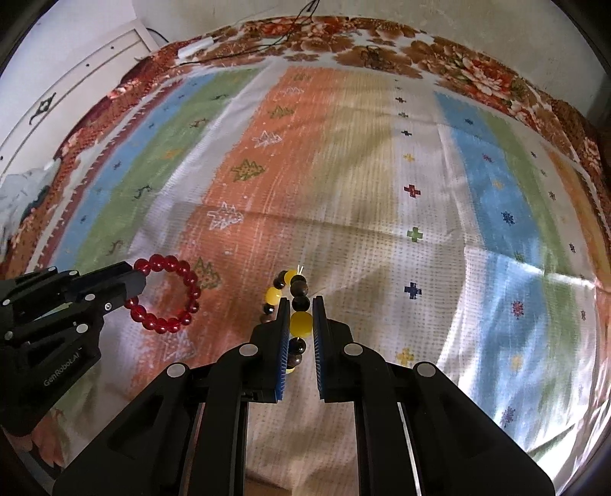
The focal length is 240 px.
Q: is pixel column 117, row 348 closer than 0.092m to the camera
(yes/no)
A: no
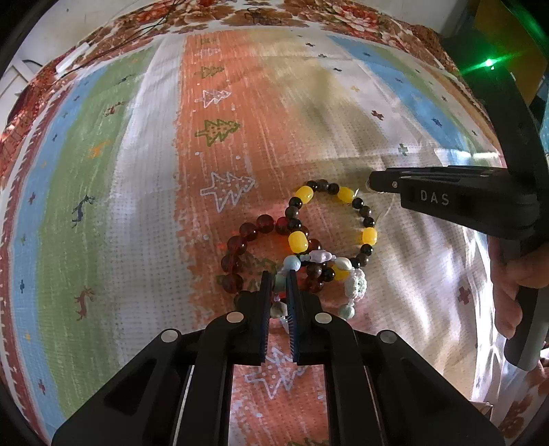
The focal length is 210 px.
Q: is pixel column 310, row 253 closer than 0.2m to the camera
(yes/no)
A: yes
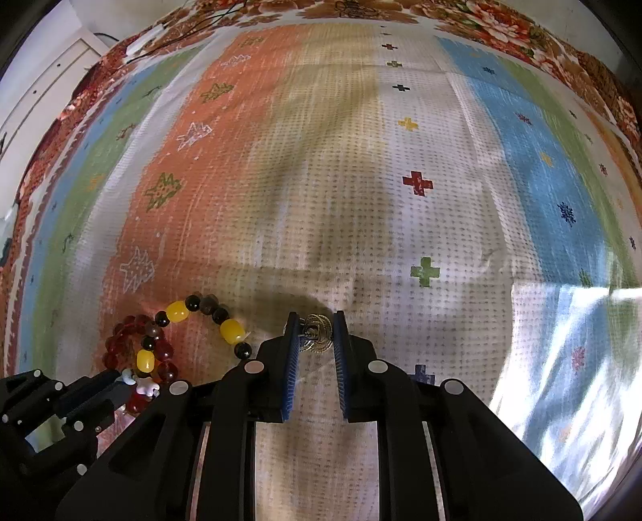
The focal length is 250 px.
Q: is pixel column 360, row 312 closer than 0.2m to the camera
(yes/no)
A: yes
